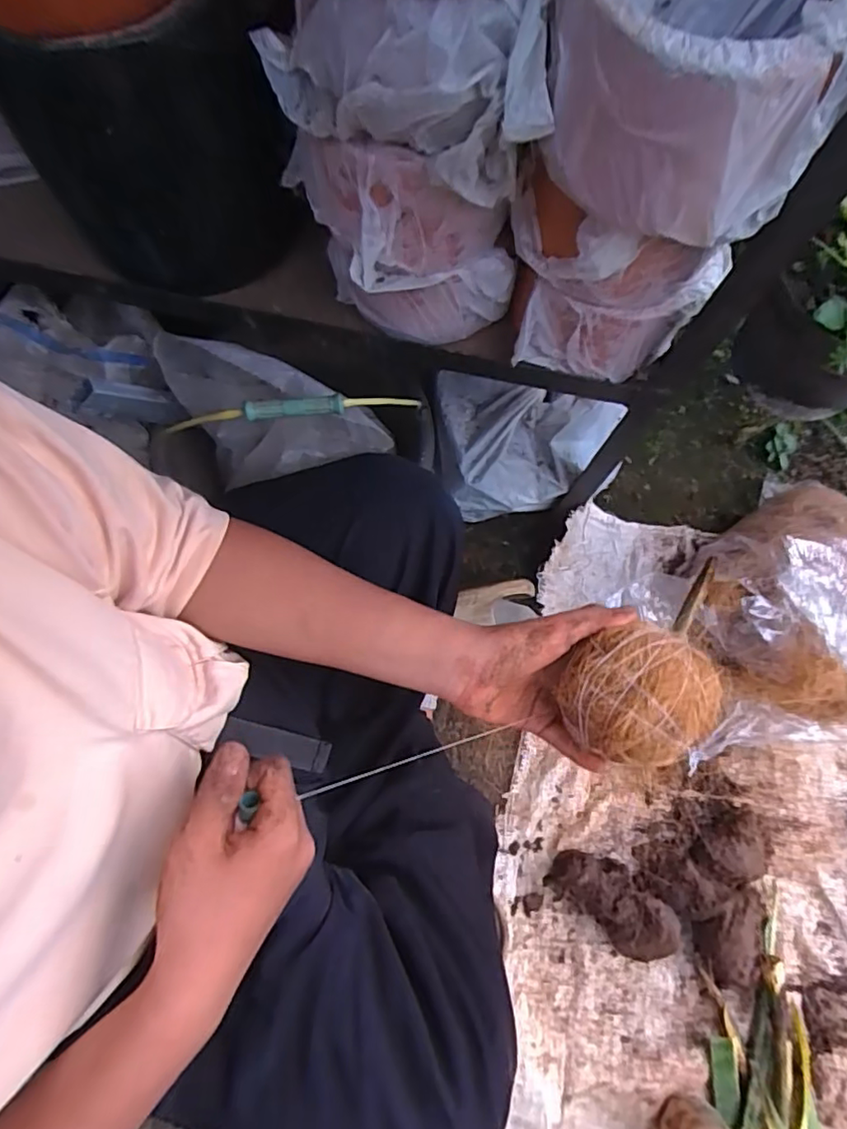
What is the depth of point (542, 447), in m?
0.659
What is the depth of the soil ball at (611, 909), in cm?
65.4
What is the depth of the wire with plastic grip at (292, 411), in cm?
44.8
